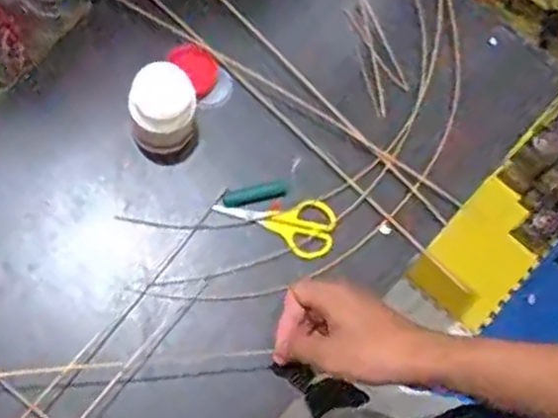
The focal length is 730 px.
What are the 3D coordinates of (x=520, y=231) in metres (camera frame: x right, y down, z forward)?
(0.457, 0.048, 1.494)

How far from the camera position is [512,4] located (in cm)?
144.0

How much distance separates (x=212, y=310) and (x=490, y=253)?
97.8 cm

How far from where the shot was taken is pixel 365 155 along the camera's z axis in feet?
2.344

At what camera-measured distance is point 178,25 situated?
71.5 cm

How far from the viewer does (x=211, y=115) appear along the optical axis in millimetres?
702

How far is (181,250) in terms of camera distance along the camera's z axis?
671 mm

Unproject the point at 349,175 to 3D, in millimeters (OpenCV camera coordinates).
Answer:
(64, -30, 711)

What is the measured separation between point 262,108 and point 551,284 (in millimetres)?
924

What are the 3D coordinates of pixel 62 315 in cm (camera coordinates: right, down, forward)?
(-19.4, 9.6, 62.9)

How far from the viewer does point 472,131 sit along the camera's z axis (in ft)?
5.293

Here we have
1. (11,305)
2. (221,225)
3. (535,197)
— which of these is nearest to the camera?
(11,305)

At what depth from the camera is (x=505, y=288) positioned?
152.0cm

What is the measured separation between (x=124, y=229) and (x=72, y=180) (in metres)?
0.066

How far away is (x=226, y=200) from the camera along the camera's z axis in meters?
0.691

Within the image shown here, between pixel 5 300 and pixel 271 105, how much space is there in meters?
0.311

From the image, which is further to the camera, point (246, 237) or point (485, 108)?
point (485, 108)

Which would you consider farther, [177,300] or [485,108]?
[485,108]

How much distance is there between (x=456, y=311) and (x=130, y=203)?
95.8cm

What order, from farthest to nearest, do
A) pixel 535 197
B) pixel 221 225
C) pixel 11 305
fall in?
pixel 535 197 > pixel 221 225 > pixel 11 305

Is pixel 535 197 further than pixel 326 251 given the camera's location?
Yes

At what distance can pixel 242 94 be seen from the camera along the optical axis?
0.712 metres

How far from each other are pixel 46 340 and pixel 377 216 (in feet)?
1.070
